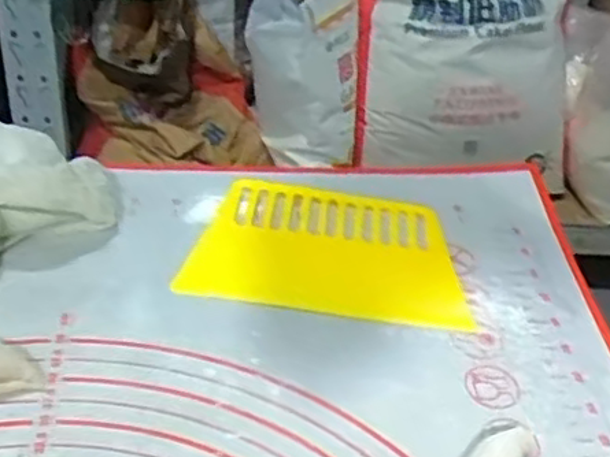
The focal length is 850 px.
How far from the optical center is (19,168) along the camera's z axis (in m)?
0.442

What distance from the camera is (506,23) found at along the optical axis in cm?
136.6

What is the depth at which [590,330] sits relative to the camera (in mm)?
470

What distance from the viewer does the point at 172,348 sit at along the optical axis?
429 mm

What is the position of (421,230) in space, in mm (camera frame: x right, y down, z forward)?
(72, 1, 522)

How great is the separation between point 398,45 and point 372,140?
162 mm

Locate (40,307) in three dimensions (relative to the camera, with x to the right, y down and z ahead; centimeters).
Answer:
(-13.9, 4.1, 44.3)

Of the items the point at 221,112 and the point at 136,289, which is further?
the point at 221,112

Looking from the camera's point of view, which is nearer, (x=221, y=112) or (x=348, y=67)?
(x=348, y=67)

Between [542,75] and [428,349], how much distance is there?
1157 millimetres

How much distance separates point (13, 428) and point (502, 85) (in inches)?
47.17

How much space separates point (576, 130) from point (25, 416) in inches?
53.45

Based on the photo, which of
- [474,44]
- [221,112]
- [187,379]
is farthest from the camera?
[221,112]

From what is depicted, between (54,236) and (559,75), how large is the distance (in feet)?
4.072

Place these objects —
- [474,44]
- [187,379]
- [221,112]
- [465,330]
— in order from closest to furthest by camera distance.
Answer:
[187,379]
[465,330]
[474,44]
[221,112]

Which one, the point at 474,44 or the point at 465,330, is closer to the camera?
the point at 465,330

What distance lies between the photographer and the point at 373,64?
4.596 ft

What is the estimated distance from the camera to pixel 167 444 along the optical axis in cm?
38.4

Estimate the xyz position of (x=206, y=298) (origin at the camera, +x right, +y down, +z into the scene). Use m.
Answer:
(-0.053, 0.038, 0.456)

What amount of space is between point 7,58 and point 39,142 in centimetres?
92.9

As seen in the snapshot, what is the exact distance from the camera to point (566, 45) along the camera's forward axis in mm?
1546

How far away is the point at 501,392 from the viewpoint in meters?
0.427

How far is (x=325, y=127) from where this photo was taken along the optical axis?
1437 millimetres
